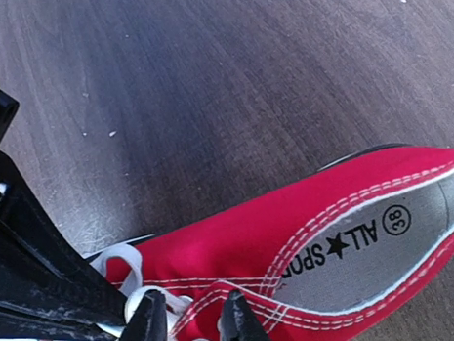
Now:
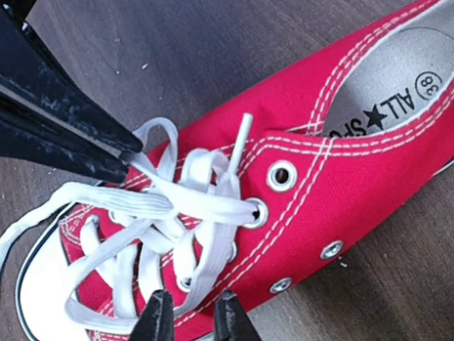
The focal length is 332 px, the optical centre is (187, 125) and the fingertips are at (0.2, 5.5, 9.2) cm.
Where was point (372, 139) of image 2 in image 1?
[324, 316]
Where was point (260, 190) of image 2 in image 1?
[211, 332]
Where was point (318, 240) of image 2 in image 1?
out of view
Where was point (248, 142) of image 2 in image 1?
[207, 288]
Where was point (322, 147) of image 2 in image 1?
[275, 312]
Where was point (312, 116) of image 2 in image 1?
[269, 271]
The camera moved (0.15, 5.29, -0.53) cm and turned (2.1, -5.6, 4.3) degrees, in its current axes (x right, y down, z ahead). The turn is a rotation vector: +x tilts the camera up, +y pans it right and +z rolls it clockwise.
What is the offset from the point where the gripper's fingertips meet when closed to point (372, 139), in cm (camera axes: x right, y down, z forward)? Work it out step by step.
In image 1: (324, 316)
Lens distortion: too large to triangulate
Depth by eye ≈ 8.3 cm
Right of the camera ≈ 5.2 cm
Down from the camera ≈ 0.4 cm
Offset = (right, down, depth) - fingertips = (5.2, 0.4, 8.3) - (0.2, 5.5, 9.2) = (5.0, -5.1, -0.9) cm
Between the fingers? no
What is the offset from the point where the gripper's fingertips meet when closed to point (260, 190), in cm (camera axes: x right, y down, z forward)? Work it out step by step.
In image 1: (211, 332)
Lens distortion: too large to triangulate
Depth by eye ≈ 10.3 cm
Right of the camera = (x - centre x) · depth / focal length = (260 - 187) · 10.3 / 332 = 2.3 cm
Down from the camera = (y - centre y) · depth / focal length = (190 - 125) · 10.3 / 332 = 2.0 cm
Offset = (right, down, depth) - fingertips = (2.3, 2.0, 10.3) - (0.2, 5.5, 9.2) = (2.1, -3.5, 1.1) cm
Between the fingers? no
